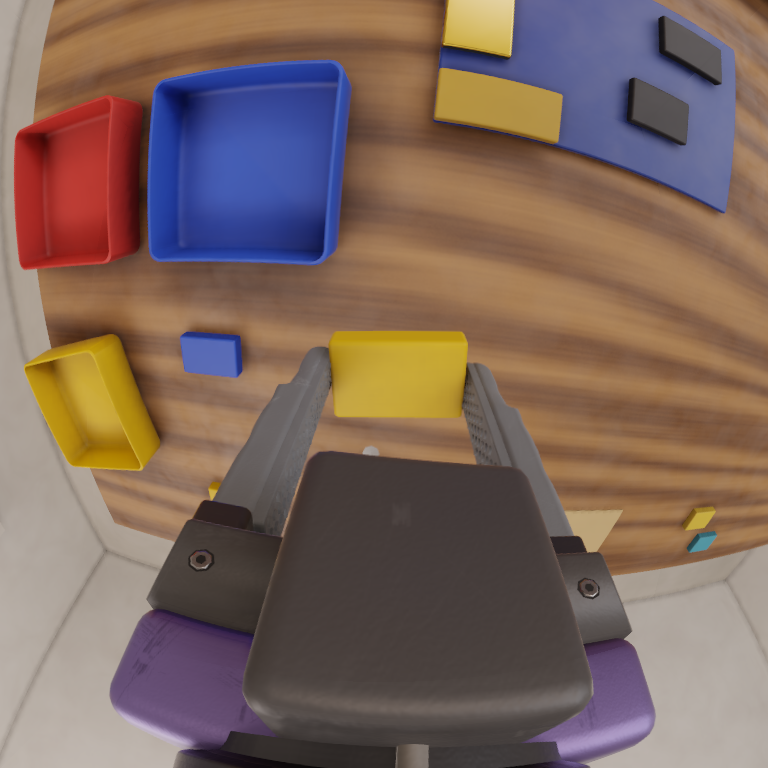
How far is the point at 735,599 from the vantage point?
5.529 ft

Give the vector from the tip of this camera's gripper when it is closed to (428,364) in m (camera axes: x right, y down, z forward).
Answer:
(0.011, -0.002, -0.017)

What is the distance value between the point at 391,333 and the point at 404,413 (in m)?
0.035

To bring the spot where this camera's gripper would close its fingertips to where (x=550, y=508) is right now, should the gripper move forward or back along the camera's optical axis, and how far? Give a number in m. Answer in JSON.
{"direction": "back", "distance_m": 0.083}

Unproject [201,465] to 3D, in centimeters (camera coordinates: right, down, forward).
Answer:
(-20.4, 9.1, 38.4)

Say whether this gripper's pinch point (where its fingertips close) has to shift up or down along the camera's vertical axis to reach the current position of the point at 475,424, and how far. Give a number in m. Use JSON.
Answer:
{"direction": "down", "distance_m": 0.020}

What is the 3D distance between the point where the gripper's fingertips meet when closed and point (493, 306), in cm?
15.7

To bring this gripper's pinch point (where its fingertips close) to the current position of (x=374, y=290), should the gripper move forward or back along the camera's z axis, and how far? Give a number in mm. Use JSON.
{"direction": "forward", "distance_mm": 121}

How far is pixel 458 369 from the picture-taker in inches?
5.97

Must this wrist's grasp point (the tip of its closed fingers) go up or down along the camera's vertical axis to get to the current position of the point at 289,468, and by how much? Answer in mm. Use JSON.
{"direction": "down", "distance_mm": 28}

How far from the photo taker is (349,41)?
0.198m

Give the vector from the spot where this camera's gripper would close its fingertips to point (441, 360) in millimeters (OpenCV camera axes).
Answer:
(17, -4, -18)

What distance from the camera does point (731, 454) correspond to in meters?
0.352

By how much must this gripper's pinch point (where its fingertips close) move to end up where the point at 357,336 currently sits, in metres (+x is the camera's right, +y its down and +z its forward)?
(-0.017, -0.014, -0.016)

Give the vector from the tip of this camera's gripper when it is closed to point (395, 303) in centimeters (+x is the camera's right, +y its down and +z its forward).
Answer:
(0.3, -5.8, 12.5)

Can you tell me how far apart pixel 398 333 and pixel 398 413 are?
0.112ft

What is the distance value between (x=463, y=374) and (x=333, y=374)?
5.3 cm

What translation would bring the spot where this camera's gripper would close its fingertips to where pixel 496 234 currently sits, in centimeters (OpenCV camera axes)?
(7.9, -10.8, 9.5)

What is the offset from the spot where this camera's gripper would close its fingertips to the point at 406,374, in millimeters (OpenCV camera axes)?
(3, 2, -15)

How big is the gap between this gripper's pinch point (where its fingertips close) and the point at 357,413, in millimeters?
26
